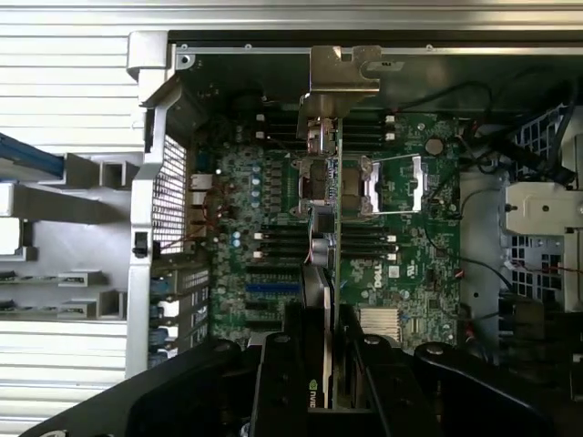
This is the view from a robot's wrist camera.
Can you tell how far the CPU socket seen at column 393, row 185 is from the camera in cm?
40.9 centimetres
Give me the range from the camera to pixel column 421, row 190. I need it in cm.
35.3 centimetres
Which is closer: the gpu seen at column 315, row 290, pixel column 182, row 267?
The gpu seen at column 315, row 290
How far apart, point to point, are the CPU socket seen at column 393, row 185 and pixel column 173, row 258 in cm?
25.2 centimetres
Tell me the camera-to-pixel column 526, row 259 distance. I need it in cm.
37.5 centimetres
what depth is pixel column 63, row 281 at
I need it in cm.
41.4 centimetres
